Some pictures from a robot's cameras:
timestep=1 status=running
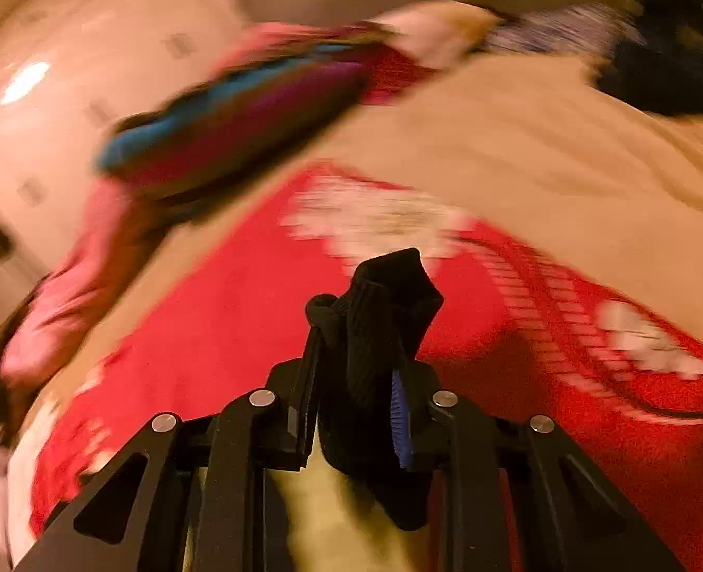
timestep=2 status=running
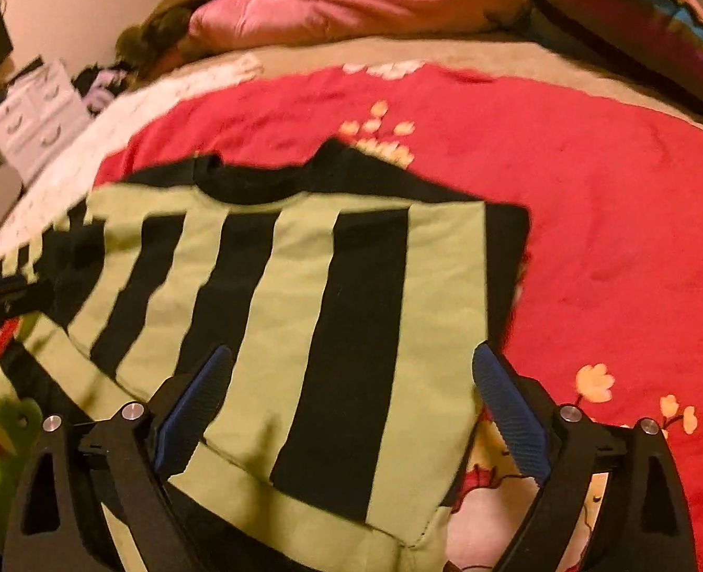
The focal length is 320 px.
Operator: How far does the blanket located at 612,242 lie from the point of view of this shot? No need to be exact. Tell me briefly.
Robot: The depth is 16 centimeters.
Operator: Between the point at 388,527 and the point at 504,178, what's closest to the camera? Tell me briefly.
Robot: Going with the point at 388,527.
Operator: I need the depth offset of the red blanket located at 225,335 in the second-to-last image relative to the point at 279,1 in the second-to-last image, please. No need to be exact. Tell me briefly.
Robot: -72 centimeters.
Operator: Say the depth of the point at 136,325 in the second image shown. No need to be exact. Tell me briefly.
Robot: I'd say 19 centimeters.
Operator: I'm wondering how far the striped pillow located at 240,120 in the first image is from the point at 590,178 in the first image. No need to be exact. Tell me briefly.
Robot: Estimated: 51 centimeters.
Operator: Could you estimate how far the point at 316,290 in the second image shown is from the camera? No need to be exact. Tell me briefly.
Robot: Approximately 18 centimeters.
